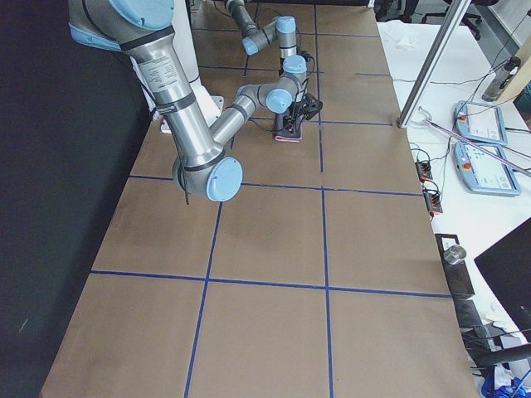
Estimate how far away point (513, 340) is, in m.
0.979
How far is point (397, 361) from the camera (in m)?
0.881
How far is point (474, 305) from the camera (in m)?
1.046
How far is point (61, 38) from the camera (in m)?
0.900
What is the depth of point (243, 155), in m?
1.340
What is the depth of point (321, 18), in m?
2.048
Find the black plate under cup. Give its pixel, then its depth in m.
(458, 277), 1.064 m
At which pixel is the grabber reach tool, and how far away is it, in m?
(426, 117), 1.626 m
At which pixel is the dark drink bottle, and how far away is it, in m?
(512, 63), 1.557 m
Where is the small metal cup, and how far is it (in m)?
(454, 254), 1.080 m
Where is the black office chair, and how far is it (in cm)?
(465, 19), 101.1 cm
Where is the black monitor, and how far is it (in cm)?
(506, 264), 87.8 cm
